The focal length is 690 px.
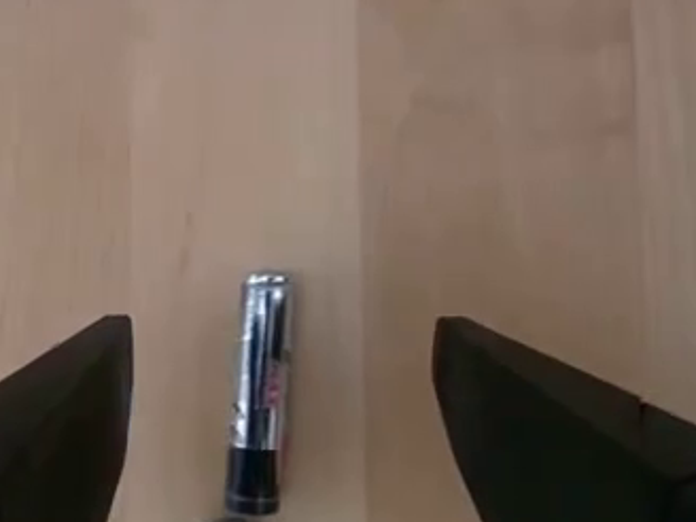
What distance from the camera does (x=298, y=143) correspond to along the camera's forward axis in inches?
5.21

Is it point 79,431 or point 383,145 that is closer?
point 79,431

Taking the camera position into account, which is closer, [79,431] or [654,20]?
[79,431]

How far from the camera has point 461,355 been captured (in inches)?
4.02

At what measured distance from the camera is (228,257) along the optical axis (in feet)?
0.435

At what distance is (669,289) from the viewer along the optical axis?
125mm

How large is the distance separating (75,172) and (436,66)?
0.075 meters

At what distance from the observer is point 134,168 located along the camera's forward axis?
13.5 centimetres

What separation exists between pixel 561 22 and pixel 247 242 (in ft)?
0.229

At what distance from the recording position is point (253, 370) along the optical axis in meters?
0.128

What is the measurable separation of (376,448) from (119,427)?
52 millimetres

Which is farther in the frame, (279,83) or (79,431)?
(279,83)

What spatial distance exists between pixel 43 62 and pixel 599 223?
4.52 inches

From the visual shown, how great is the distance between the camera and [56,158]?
137 mm

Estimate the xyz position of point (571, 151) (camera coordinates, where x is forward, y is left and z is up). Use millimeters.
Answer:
(128, -39, 19)

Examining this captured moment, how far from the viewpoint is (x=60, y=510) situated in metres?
0.070

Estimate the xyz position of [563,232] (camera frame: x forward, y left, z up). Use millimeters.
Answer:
(127, -37, 5)

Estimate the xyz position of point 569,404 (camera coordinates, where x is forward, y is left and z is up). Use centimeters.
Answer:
(8.1, -2.4, -1.6)

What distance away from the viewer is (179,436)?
132 mm

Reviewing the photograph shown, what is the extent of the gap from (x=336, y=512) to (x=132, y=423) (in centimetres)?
4.3
